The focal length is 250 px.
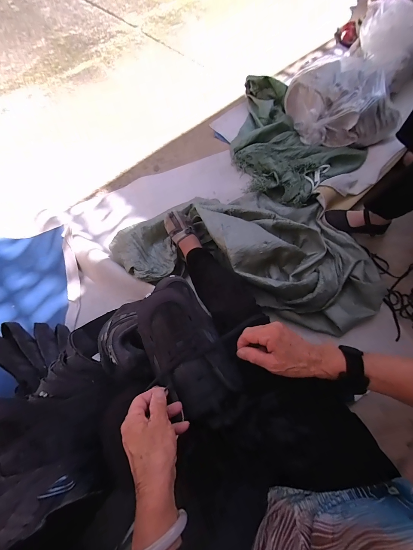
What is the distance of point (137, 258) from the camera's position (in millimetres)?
758

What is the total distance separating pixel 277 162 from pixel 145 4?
1.753 metres

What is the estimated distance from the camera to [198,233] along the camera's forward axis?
0.818 m

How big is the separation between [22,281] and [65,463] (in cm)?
64.7

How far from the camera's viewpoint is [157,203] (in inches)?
37.30

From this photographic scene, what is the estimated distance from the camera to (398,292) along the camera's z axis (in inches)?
34.14

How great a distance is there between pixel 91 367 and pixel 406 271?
1043mm

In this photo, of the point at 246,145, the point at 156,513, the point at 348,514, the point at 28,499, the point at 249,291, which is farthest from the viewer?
the point at 246,145

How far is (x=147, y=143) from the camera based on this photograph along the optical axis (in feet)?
4.915

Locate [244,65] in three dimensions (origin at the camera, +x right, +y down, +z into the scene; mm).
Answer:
(223, -1240, 1454)

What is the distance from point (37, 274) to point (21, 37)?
1705 mm

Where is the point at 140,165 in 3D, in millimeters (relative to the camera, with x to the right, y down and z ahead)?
(-282, -468, 1051)

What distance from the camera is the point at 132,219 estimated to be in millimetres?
918

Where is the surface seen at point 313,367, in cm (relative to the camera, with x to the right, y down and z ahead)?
(14.4, 12.4, 33.0)

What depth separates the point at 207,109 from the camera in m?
1.404

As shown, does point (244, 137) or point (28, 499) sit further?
point (244, 137)

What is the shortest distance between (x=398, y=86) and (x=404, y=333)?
1247 millimetres

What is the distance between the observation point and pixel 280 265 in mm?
801

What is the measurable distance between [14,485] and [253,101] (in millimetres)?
1542

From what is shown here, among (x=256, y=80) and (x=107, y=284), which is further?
(x=256, y=80)

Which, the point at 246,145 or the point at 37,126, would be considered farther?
the point at 37,126

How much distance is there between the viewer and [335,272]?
0.771 metres

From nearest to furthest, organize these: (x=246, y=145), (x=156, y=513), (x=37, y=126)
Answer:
(x=156, y=513) < (x=246, y=145) < (x=37, y=126)
